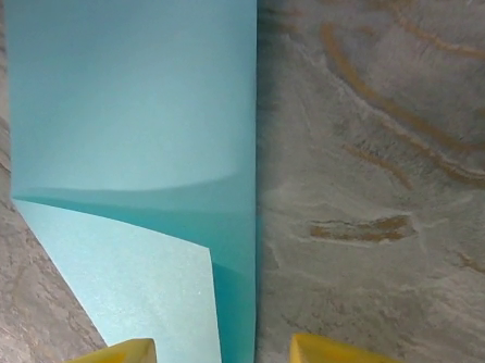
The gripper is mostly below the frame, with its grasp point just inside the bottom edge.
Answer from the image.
The light-blue paper sheet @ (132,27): how far in front of the fingers, along the direction the hand points?
~6.8 centimeters.
How far to the left or right of where the gripper is pointing is the light-blue paper sheet?
Left 2.7 centimeters.
From the end effector's own viewpoint, up or down to point at the light-blue paper sheet?
Up.
